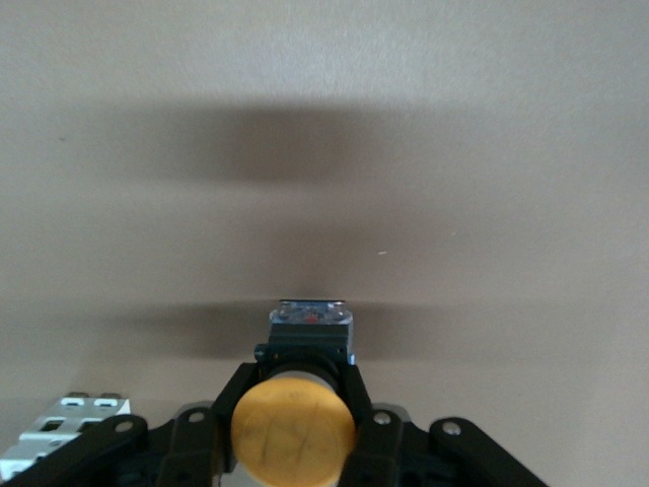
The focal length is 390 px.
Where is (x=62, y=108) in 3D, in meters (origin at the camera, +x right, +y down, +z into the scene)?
(-0.109, -0.057, 0.161)

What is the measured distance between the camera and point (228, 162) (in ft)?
0.553

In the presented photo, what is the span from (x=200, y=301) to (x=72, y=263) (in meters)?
0.061

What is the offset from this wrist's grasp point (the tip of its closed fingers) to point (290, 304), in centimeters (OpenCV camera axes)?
(-0.7, -3.1, 2.5)

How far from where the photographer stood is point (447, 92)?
0.528 feet

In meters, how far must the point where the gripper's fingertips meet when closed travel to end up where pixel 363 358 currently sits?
0.047

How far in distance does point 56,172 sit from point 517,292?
218 mm

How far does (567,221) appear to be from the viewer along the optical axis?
17.9 cm

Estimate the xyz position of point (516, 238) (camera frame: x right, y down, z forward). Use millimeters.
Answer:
(88, -3, 181)

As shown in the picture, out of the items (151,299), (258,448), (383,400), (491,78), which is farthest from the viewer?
(383,400)

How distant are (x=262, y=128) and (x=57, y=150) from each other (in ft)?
0.290

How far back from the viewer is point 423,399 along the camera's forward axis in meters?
0.209

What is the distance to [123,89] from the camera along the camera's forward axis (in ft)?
0.520

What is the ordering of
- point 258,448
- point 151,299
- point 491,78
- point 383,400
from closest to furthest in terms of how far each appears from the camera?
point 258,448, point 491,78, point 151,299, point 383,400

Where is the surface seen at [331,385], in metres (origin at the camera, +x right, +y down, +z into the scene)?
(0.001, 0.049, 0.138)

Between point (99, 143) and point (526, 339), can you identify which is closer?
point (99, 143)

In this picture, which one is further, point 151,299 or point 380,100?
point 151,299

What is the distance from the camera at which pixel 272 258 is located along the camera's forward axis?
0.182 metres

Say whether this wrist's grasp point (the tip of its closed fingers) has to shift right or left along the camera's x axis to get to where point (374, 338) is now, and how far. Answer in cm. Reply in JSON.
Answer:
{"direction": "right", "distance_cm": 3.5}

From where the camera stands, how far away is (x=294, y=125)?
0.164m

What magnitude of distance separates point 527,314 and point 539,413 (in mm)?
64

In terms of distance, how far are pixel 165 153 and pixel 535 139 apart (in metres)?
0.159

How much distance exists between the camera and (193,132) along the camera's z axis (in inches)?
6.47

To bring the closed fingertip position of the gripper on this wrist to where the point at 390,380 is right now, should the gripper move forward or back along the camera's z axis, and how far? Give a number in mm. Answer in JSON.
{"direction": "forward", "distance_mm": 41}

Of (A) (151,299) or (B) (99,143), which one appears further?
(A) (151,299)

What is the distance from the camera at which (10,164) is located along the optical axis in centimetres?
16.7

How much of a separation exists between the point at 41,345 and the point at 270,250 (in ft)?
0.418
